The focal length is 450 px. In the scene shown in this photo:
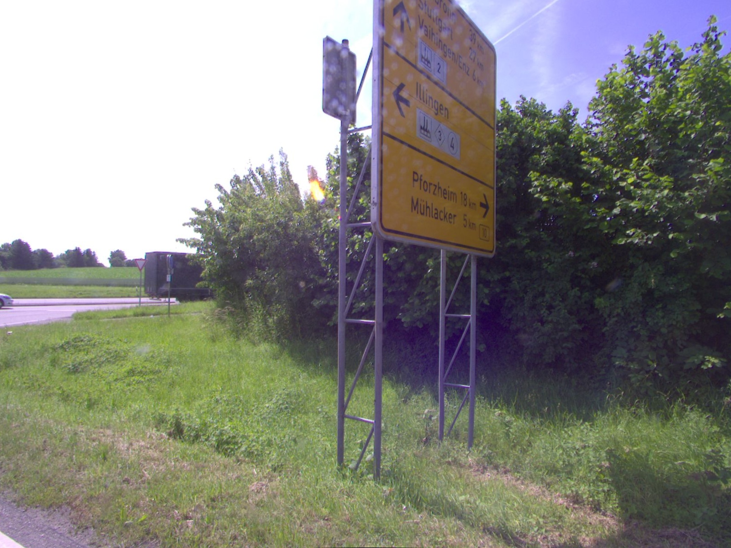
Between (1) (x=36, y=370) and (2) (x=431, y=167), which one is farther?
(1) (x=36, y=370)

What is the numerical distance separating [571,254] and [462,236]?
3.32 m

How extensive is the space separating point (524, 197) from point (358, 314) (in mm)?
3898

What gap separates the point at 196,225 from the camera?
15.8m

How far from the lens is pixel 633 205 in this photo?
622 centimetres

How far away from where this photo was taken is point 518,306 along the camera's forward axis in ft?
24.4

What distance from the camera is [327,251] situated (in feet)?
35.4

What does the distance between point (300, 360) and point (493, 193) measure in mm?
5477

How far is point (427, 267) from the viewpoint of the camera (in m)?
7.84

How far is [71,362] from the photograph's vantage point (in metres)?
9.78

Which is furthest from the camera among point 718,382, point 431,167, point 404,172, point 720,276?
point 718,382

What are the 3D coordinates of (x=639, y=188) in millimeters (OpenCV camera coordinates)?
(4334, -1300, 7082)

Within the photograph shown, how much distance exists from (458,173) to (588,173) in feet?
12.4

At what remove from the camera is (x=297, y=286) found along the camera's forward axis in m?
10.7

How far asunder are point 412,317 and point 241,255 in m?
8.49

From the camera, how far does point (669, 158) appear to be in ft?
20.1

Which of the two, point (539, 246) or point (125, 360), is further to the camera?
point (125, 360)

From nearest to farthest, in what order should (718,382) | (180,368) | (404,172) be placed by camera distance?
(404,172), (718,382), (180,368)

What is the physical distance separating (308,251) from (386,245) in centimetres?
208

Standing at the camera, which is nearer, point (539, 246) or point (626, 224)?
point (626, 224)

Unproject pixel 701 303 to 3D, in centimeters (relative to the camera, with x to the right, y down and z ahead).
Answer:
(499, 42, 660)

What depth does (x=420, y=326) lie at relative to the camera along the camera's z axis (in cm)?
923

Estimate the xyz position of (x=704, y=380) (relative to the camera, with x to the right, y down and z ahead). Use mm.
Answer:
(4555, 1373, 5974)
